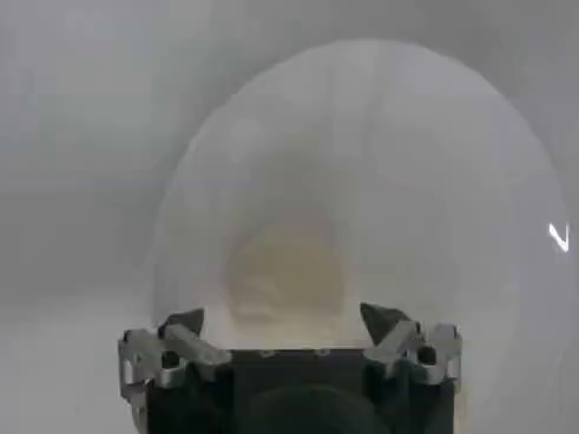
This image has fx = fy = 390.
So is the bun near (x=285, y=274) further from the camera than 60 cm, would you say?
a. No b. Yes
a. No
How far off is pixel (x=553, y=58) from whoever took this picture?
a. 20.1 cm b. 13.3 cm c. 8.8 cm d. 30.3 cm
d. 30.3 cm
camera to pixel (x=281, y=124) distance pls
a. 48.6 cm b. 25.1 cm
b. 25.1 cm
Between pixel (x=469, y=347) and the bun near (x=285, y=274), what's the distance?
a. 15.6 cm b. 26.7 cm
a. 15.6 cm
